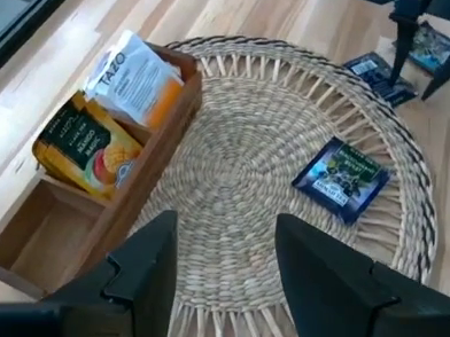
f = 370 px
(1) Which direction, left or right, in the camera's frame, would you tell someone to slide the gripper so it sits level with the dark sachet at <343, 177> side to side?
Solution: Right.
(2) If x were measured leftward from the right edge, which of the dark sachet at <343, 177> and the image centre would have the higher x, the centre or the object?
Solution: The centre.
